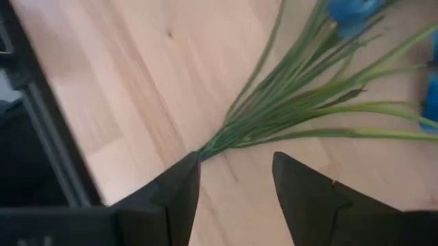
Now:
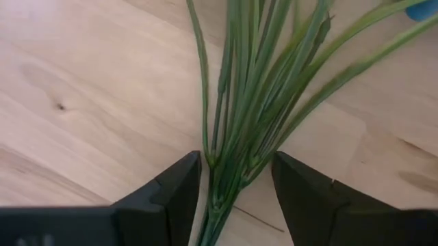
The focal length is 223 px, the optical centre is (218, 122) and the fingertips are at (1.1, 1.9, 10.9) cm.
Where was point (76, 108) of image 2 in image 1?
[177, 41]
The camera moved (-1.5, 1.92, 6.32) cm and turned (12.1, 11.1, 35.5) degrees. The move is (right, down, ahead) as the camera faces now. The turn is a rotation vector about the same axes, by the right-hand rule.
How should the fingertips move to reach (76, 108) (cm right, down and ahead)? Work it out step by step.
Same point in image 1: (177, 41)
Lens distortion: small
Without the rotation = (177, 41) rotated by (-12.1, -11.1, -35.5) degrees = (108, 137)
Shift in x = 108 - 76 = 32 px
Pixels from centre = 108 - 218 = -110 px
Depth = (focal length × move right - pixels from centre × move ahead) / shift = (223 × (-1.5) - (-110) × 6.32) / 32 = (-334.5 - (-695.2)) / 32 = 360.7 / 32 = 11.3 cm
Right of the camera = (x - centre x) × depth / focal length = (76 - 218) × 11.3 / 223 = -7.2 cm
Down from the camera = (y - centre y) × depth / focal length = (108 - 122) × 11.3 / 223 = -0.7 cm
From the fingertips = (right, down, depth) - fingertips = (-7.2, -0.7, 11.3) - (1.1, 1.9, 10.9) = (-8.3, -2.6, 0.4) cm
Is that point where the fingertips would close? no
